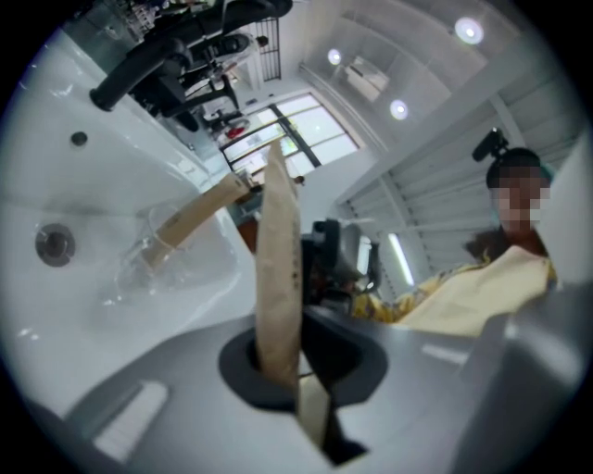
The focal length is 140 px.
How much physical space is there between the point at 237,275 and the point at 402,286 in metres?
4.152

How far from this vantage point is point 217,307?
145 mm

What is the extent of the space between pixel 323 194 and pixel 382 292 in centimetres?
318.5

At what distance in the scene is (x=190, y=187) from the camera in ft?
0.816

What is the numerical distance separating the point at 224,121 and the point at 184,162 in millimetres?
4825

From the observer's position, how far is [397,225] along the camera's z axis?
236.9 centimetres

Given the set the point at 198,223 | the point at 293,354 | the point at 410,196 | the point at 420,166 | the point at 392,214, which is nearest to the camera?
the point at 293,354

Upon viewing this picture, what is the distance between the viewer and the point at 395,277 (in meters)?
3.214

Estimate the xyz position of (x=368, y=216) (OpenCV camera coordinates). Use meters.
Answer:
(1.685, -0.511, 3.143)

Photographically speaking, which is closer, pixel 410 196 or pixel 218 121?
pixel 410 196

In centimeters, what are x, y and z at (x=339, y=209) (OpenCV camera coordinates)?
(112.1, -75.4, 367.7)

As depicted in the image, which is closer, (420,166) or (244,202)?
(420,166)

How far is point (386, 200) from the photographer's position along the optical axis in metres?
2.312

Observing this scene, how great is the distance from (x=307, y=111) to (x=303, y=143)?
1.440 meters

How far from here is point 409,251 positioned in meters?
2.180

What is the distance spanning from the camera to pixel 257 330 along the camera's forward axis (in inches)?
2.87

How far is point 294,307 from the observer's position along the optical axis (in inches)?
3.11

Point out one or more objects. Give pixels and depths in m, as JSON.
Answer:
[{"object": "brush", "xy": [279, 251], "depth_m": 0.079}]
